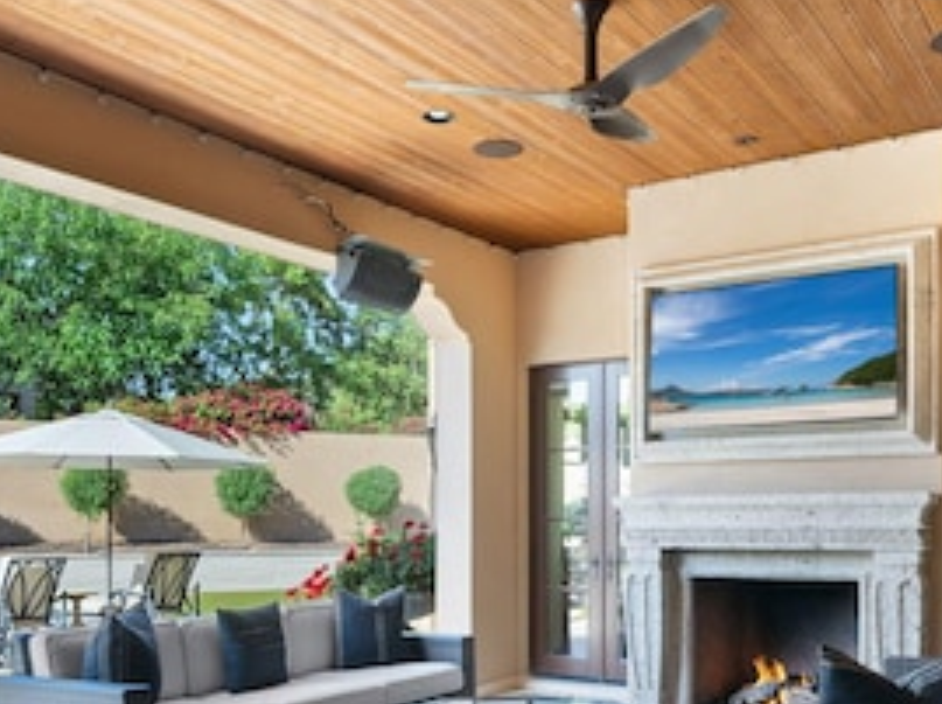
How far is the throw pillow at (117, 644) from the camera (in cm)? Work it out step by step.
Opposite edges: (137, 606), (136, 686)
Real size ≈ 30.6 cm
Size in the image = √((137 - 136)² + (686 - 606)²) = 80 px
Focal length ≈ 1060 px
Depth = focal length · real size / size in the image = 1060 · 30.6 / 80 = 405.4 cm
